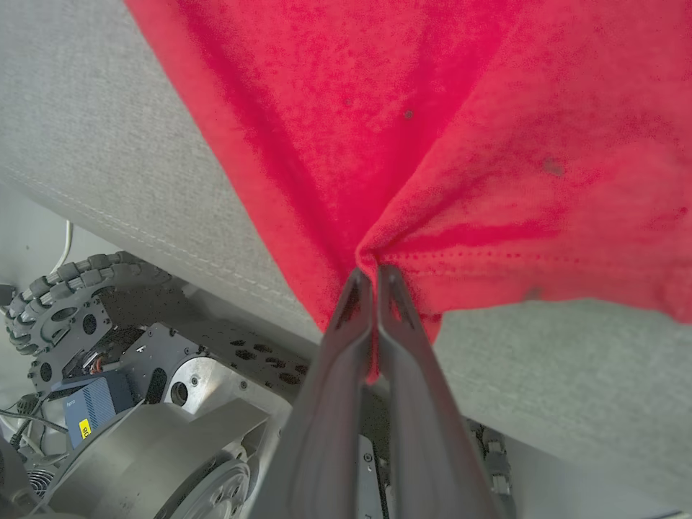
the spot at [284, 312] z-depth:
15.3 centimeters.
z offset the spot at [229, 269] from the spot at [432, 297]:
5.3 centimeters.
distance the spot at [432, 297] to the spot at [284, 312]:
7.0 centimeters.
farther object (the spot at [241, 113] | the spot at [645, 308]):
The spot at [241, 113].
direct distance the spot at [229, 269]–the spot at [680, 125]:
16.3 centimeters.
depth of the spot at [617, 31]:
7.9 centimeters.
